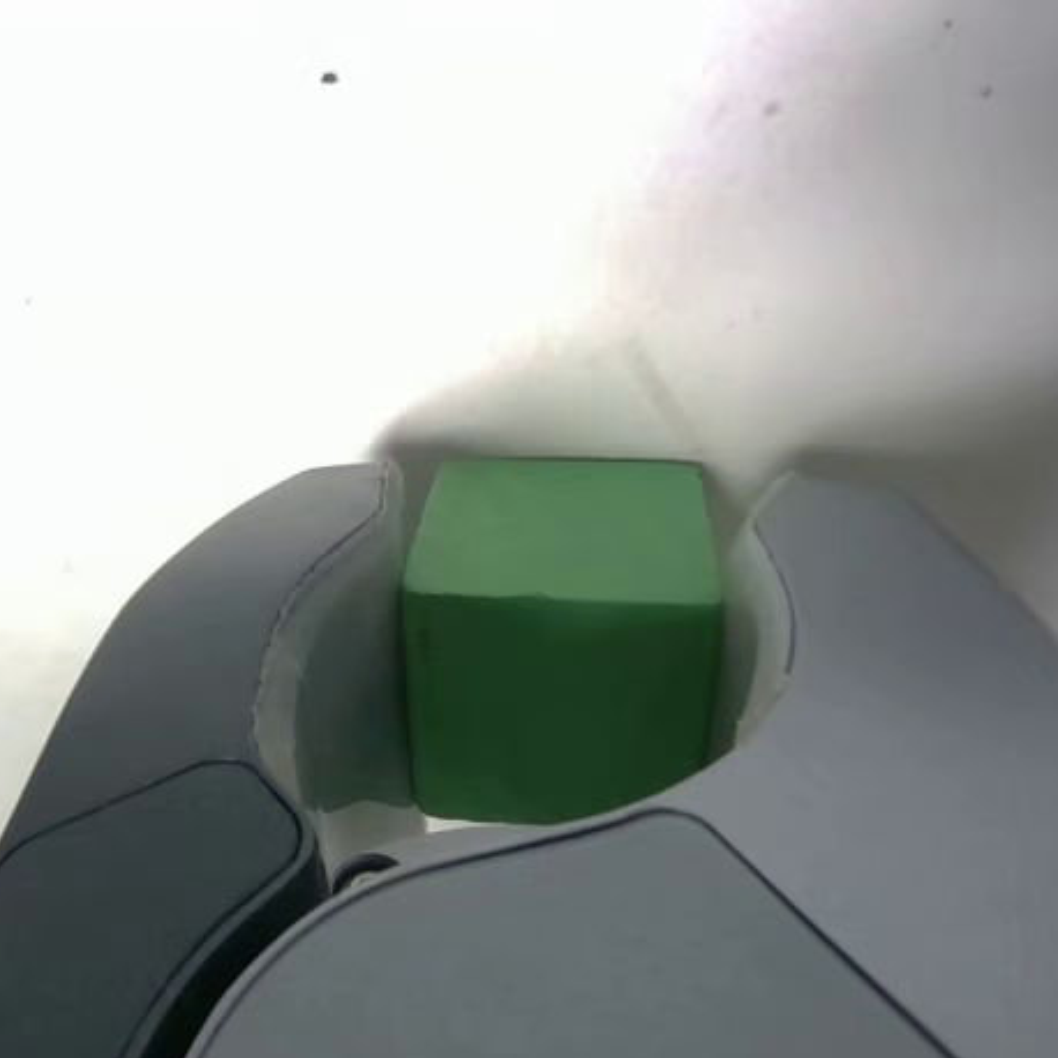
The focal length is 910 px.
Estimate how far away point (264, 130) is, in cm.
12.8
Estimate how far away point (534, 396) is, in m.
0.142
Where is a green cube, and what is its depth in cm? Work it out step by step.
Pixel: (562, 578)
Endpoints: (405, 641), (719, 641)
Apparent span = 719 - 405 = 314 px
Physical span: about 3.9 cm
Distance = focal length * physical span / apparent span = 910 * 3.9 / 314 = 11.3 cm
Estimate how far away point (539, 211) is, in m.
0.127
